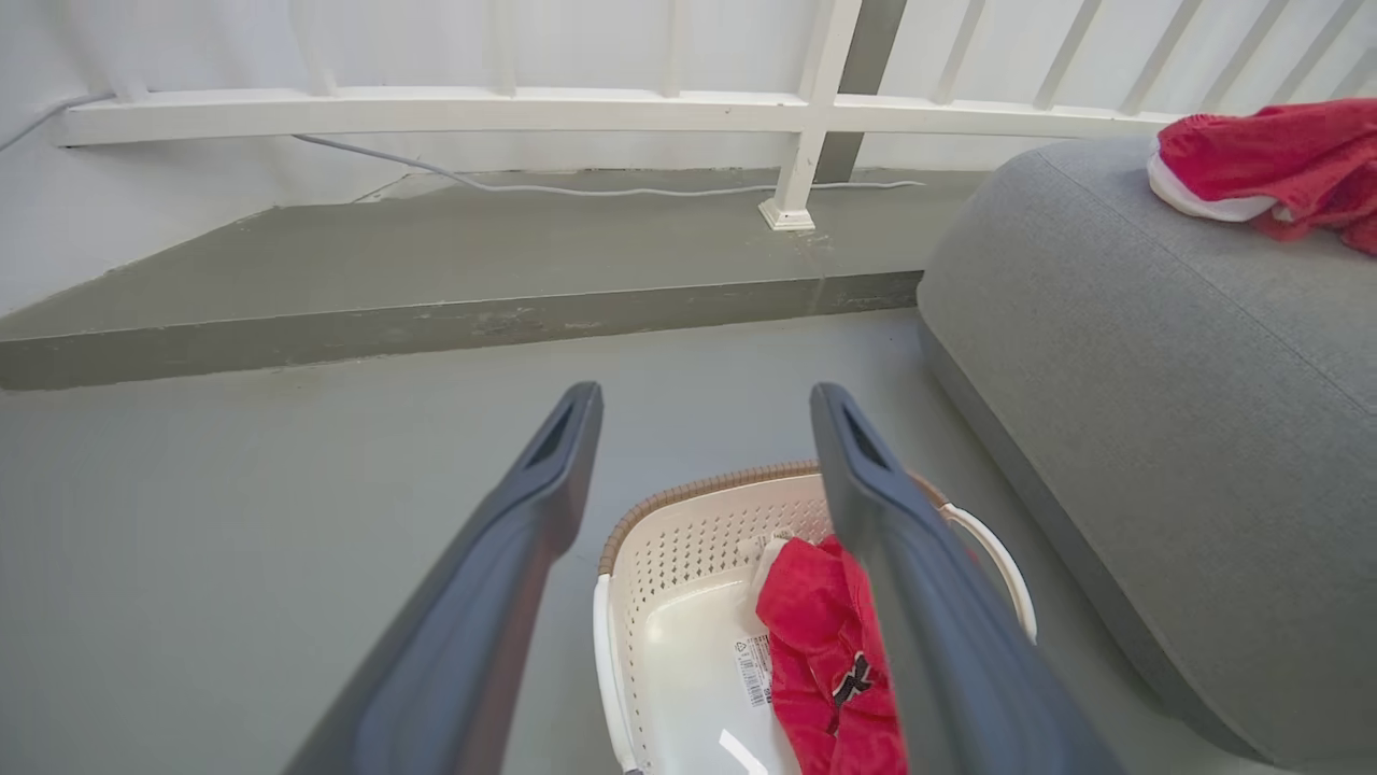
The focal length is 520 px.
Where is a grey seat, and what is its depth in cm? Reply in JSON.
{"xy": [1129, 356], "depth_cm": 40.2}
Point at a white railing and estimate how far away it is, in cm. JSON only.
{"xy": [601, 107], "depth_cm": 62.1}
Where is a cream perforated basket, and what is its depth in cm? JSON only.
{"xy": [666, 559], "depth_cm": 45.4}
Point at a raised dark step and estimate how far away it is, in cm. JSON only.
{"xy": [431, 312], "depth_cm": 61.8}
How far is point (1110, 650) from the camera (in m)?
0.485
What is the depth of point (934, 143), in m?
1.002
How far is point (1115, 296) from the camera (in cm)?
41.5
